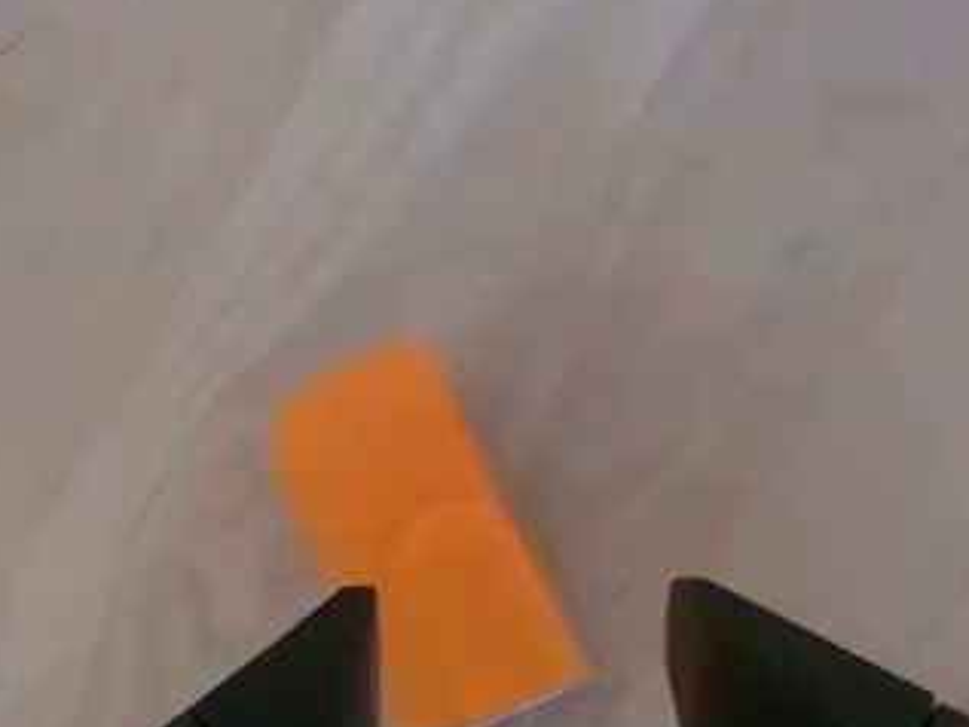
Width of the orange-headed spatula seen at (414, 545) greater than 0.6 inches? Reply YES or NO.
YES
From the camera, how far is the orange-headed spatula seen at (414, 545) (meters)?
0.148 meters
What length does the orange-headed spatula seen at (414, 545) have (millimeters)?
58 millimeters
